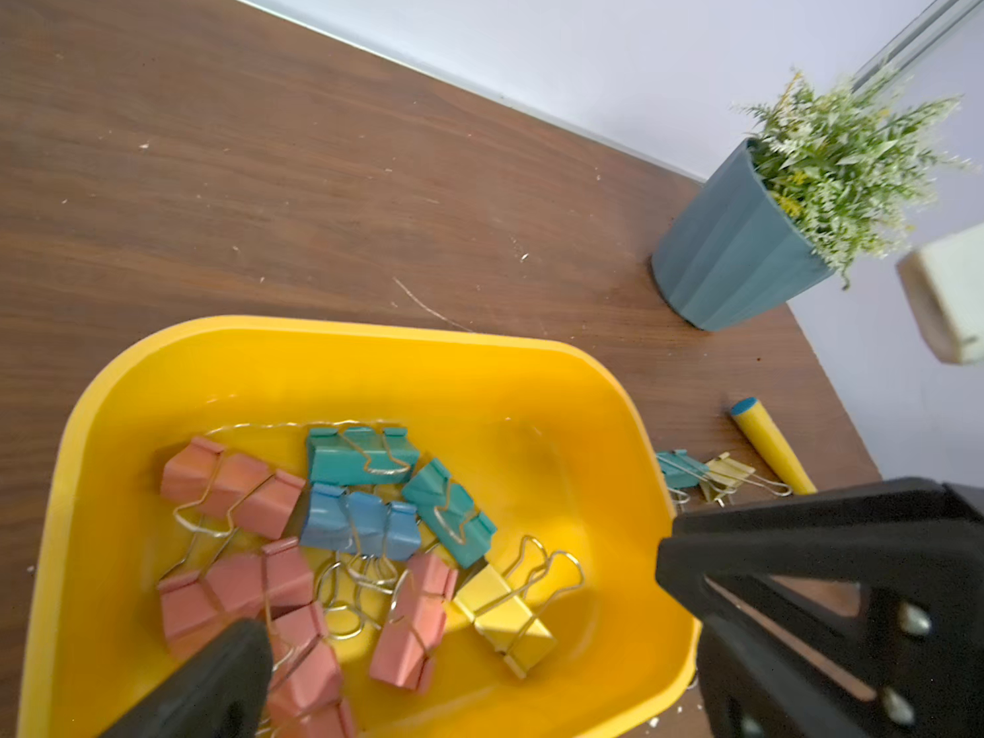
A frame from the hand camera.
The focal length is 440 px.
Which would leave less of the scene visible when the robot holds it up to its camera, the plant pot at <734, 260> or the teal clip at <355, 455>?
The plant pot

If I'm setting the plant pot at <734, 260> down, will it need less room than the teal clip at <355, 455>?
No

